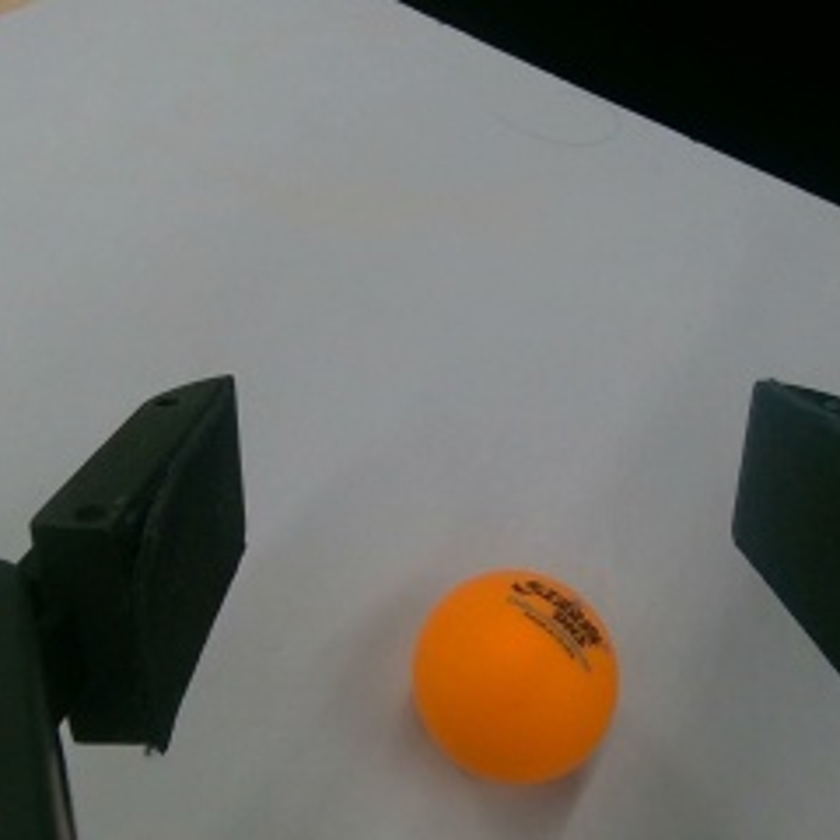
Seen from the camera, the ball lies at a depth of 13.3cm.
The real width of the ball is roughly 3.8cm.
